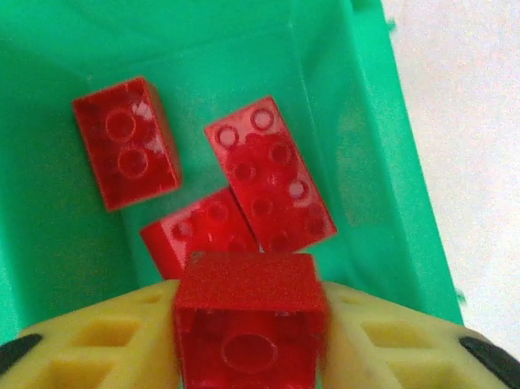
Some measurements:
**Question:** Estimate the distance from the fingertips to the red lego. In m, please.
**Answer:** 0.017

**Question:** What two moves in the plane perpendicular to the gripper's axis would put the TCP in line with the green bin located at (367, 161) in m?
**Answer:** right: 0.033, up: 0.028

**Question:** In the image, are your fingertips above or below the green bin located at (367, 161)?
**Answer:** below

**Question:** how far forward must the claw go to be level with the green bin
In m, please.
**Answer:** 0.025

